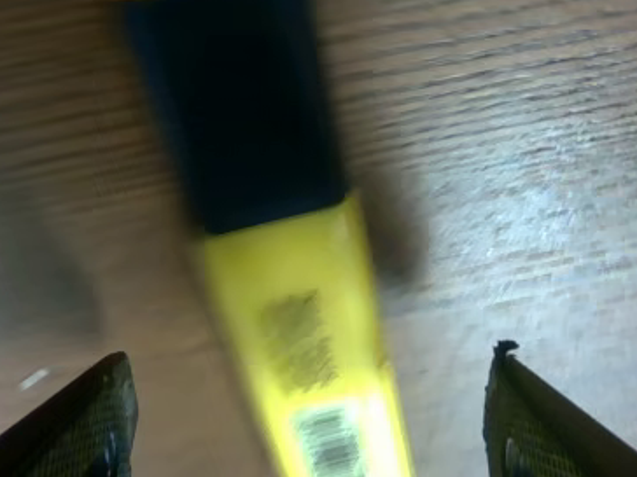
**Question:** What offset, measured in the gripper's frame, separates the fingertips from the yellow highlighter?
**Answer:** Go 0.5 inches left, 2.4 inches up and 0.1 inches back.

